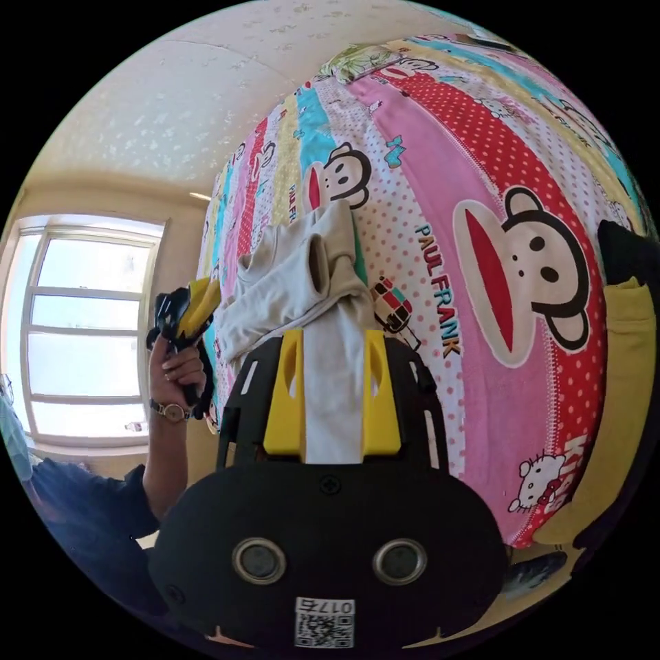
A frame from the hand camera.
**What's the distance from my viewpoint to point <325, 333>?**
23.5 cm from the camera.

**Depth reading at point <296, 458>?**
The camera is 5.8 cm from point <296, 458>.

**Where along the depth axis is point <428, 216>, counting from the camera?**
Estimated at 16.4 cm.

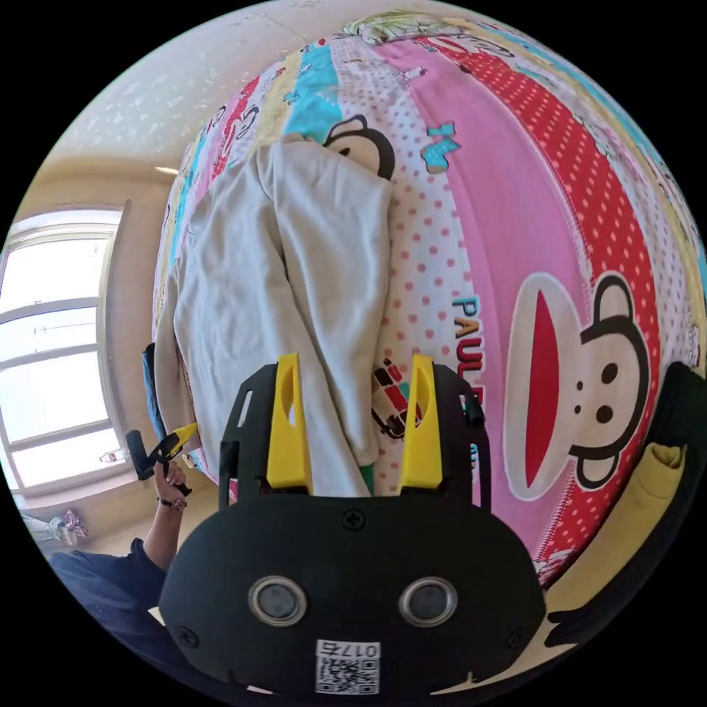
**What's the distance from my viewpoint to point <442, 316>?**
13.0 cm from the camera.

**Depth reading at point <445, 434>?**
The camera is 7.0 cm from point <445, 434>.

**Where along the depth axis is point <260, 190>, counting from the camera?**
Estimated at 19.2 cm.

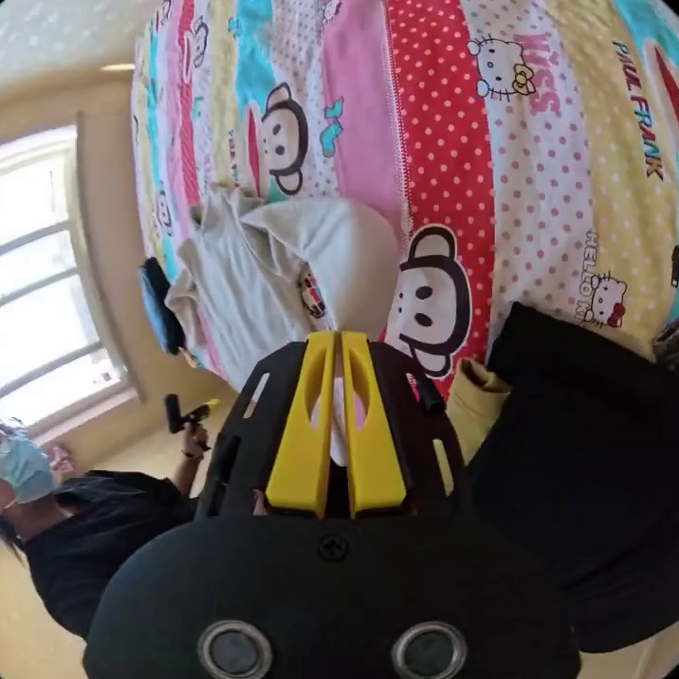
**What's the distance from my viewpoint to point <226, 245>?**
42.0 cm from the camera.

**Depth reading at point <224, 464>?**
The camera is 6.4 cm from point <224, 464>.

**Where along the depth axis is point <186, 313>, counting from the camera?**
Estimated at 64.1 cm.

